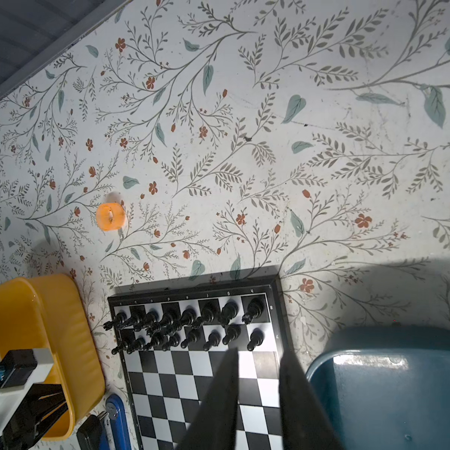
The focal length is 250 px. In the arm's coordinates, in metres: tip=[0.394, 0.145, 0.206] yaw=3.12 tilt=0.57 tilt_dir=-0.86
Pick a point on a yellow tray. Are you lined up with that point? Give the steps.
Yellow tray: at (44, 310)
Going straight down, the gripper lands at: (329, 259)
Gap right in the picture ≈ -0.404 m
Gap up in the picture ≈ -0.089 m
Picture right, in the arm's axes = (cos(yaw), sin(yaw)) = (cos(3.12), sin(3.12)) = (-1.000, 0.022)
Picture up, in the arm's axes = (-sin(yaw), cos(yaw)) = (-0.022, -1.000)
Move = gap right * picture right + gap up * picture up = -0.404 * (-1.000, 0.022) + (-0.089) * (-0.022, -1.000) = (0.406, 0.080) m
Goal = tip + move = (0.394, 0.145) + (0.406, 0.080) = (0.800, 0.225) m
Distance to move = sqrt(0.406^2 + 0.080^2) = 0.414 m
Lined up (within 0.02 m)? 0.414 >= 0.02, so no
